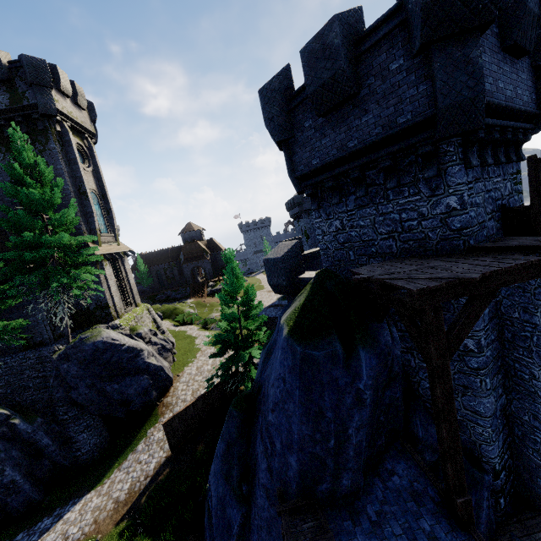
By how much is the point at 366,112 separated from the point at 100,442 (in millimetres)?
24808

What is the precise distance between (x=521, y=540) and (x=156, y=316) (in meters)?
28.8

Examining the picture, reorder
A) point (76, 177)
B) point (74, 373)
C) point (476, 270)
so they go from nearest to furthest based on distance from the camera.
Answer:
point (476, 270) → point (74, 373) → point (76, 177)

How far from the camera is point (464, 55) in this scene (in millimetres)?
5457

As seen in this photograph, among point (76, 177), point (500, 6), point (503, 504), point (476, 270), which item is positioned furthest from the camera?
point (76, 177)

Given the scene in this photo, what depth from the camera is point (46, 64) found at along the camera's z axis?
19.5m

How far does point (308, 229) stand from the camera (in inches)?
1829

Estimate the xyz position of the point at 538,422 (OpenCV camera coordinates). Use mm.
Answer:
(7023, 3970, 7078)

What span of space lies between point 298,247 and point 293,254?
427 mm

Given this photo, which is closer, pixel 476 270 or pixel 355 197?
pixel 476 270

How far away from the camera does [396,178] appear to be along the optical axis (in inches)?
286

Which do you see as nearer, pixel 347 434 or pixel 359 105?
pixel 347 434

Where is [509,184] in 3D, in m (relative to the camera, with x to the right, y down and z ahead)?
(7.21, -2.59, 8.17)

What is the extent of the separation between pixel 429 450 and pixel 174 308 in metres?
38.0

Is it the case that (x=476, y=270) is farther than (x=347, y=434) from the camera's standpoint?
No

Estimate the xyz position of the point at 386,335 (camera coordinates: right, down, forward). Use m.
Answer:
(3.04, 1.69, 7.07)

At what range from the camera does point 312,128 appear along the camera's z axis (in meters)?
8.62

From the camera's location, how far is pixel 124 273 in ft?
86.1

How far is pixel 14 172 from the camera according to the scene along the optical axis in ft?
48.4

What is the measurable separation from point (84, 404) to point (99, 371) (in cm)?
251

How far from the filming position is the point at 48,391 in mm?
18750

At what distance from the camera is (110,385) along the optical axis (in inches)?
699

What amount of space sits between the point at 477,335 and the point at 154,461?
17941 millimetres
